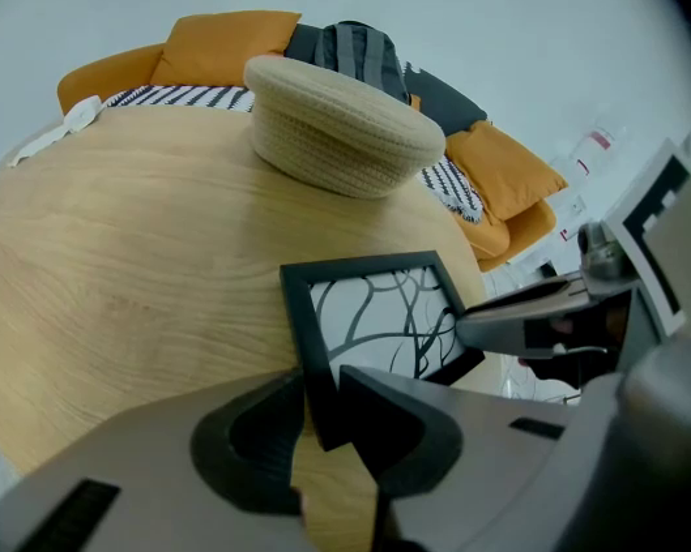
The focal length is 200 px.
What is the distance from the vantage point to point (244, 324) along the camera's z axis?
113mm

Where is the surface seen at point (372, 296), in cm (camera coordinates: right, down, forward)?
(1.9, 1.4, 13.6)

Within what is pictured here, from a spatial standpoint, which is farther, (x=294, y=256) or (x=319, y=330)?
(x=294, y=256)

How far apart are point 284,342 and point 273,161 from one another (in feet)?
0.604

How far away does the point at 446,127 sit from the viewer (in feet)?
2.474

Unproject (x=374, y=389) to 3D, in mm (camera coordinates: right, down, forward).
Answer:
(13, 48, 77)

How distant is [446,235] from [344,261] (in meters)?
0.187

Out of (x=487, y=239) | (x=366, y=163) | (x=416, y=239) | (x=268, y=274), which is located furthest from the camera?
(x=487, y=239)

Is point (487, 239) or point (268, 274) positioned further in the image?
point (487, 239)

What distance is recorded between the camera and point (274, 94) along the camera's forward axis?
10.9cm

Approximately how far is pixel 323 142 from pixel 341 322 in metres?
0.153

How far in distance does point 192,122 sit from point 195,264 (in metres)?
0.255

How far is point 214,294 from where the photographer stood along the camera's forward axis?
0.371ft

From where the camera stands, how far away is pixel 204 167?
15.7 centimetres

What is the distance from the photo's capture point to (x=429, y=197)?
0.956 ft

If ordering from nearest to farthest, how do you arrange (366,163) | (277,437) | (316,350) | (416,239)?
(277,437)
(316,350)
(366,163)
(416,239)

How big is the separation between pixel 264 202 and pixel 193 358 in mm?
139

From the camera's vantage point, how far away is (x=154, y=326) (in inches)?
3.44

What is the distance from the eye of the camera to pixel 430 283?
15.8cm

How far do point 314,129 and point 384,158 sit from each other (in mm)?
65

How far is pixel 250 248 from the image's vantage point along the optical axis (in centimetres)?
13.8

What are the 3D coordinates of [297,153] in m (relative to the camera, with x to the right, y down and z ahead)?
(-0.044, -0.119, 0.167)

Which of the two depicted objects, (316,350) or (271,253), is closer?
(316,350)
